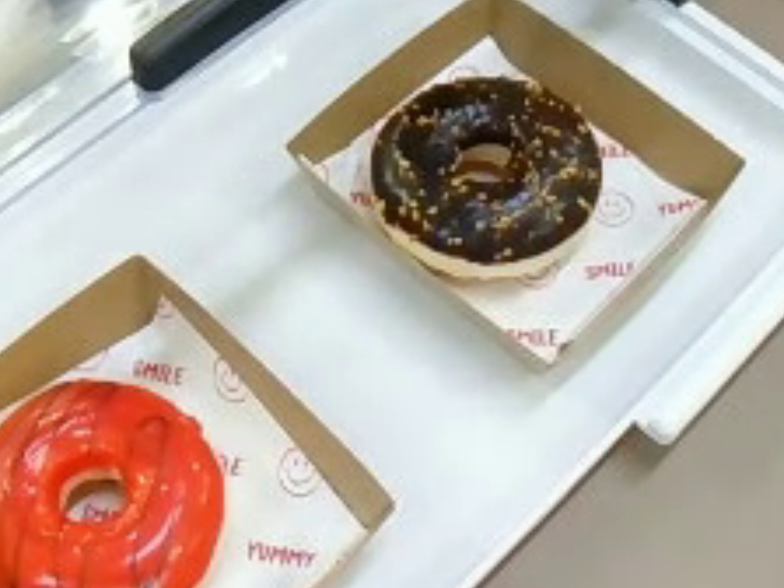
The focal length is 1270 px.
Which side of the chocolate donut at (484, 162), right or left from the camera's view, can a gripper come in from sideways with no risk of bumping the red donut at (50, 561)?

right

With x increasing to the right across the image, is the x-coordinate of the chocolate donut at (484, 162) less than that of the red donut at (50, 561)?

no

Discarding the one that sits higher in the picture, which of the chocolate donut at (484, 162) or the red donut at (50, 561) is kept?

the red donut

